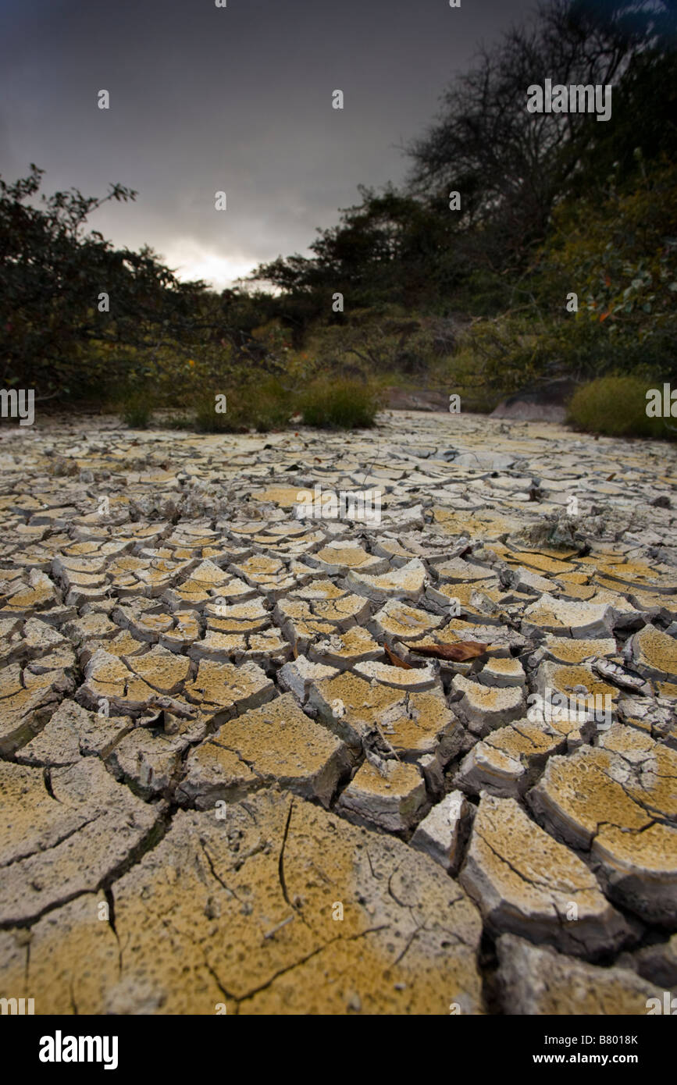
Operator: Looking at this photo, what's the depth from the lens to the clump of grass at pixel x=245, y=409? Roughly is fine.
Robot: About 356 cm.
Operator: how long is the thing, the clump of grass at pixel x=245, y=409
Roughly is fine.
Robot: About 60 cm.
